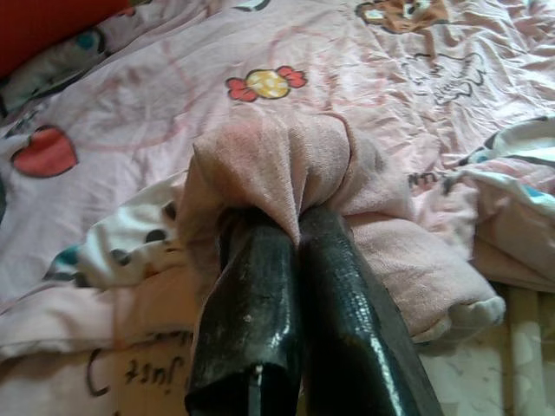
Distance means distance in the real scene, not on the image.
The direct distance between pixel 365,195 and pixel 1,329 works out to 12.0 inches.
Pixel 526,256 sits 10.9 inches from the camera.
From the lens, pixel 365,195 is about 4.5 inches away.
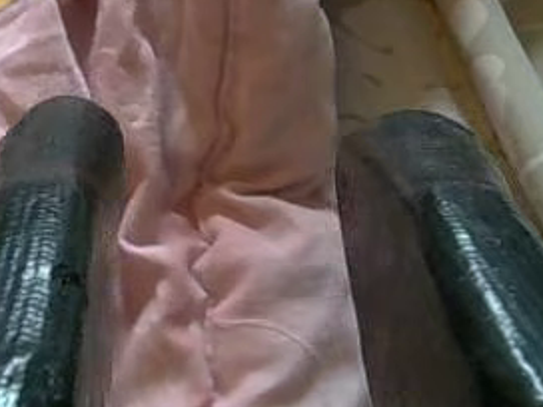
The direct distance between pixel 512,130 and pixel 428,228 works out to 8.8 inches.
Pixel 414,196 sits 3.1 inches from the camera.
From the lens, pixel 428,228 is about 2.9 inches away.
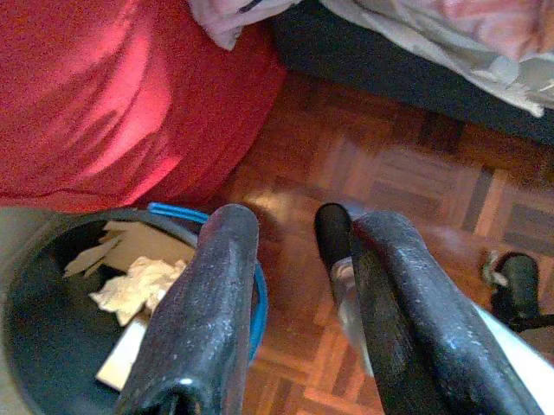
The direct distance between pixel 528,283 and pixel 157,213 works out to 24.6 inches.
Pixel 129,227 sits 16.7 inches from the camera.
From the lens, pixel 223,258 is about 2.8 inches away.
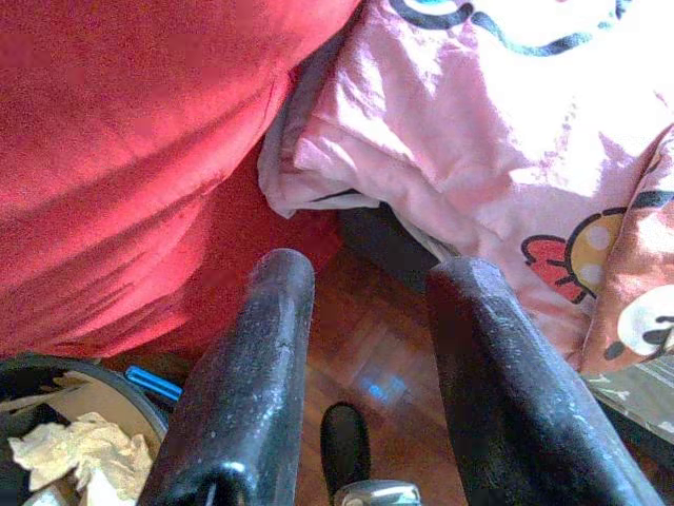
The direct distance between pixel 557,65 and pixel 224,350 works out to 12.0 inches.
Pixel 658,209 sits 9.8 inches from the camera.
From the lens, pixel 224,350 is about 2.6 inches away.
